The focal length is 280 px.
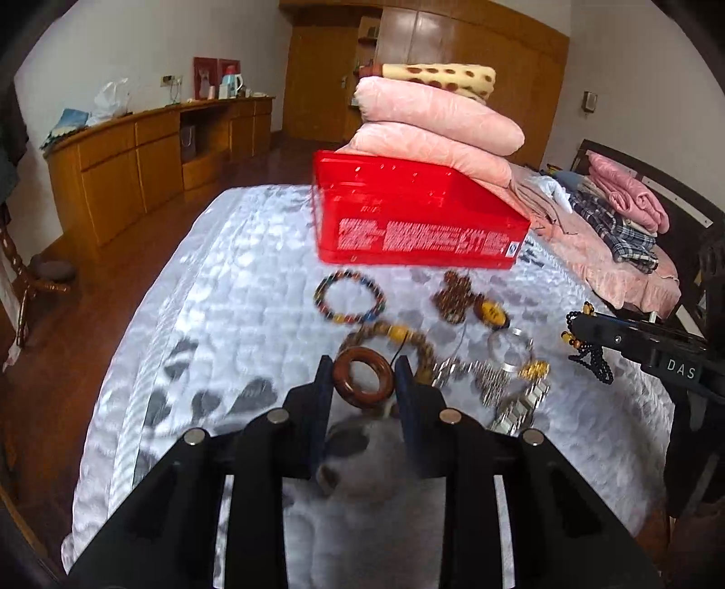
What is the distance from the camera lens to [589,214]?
932 millimetres

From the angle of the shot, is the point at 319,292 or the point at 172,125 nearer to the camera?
the point at 319,292

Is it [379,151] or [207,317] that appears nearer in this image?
[207,317]

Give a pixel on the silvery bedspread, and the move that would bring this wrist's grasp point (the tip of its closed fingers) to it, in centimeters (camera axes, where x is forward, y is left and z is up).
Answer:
(217,272), offset (10.8, 14.0, 5.9)

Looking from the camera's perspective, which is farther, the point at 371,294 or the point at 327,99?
the point at 327,99

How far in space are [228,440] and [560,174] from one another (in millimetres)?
2577

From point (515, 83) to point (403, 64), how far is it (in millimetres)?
2810

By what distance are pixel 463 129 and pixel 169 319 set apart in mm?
1035

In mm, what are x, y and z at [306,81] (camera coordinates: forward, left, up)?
(3033, 830, 3076)

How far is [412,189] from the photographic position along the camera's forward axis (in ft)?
1.532

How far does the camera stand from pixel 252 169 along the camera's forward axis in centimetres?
203.8

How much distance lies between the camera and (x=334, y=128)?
341.3 centimetres

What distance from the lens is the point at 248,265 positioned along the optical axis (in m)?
0.254

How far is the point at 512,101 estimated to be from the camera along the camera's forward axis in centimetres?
242.9

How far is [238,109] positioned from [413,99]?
1766mm

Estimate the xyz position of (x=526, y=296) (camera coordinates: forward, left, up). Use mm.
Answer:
(286, -188, 2)

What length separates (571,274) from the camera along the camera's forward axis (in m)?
0.357

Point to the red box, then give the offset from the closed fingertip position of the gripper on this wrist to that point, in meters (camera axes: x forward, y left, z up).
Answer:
[421, 218], offset (0.125, -0.054, 0.111)

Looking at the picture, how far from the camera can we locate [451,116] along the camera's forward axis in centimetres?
80.6
